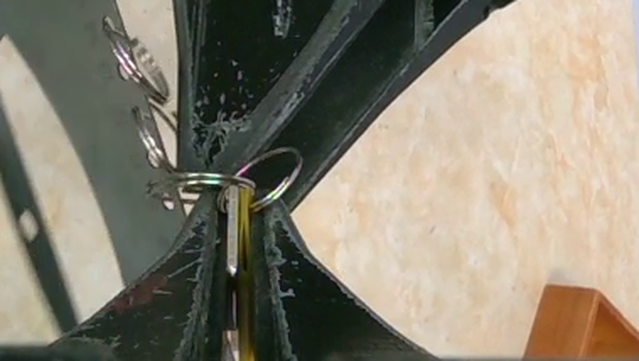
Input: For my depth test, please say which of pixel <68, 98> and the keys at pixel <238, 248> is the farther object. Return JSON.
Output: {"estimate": "pixel <68, 98>"}
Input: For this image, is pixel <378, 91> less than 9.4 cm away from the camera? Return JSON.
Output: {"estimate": false}
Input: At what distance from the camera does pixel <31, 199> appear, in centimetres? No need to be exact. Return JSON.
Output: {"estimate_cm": 37}
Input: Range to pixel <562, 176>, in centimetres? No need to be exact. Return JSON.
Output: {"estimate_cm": 69}
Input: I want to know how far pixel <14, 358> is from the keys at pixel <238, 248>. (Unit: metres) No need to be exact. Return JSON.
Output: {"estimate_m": 0.08}
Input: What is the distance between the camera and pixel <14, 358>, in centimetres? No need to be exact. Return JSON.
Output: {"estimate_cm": 3}
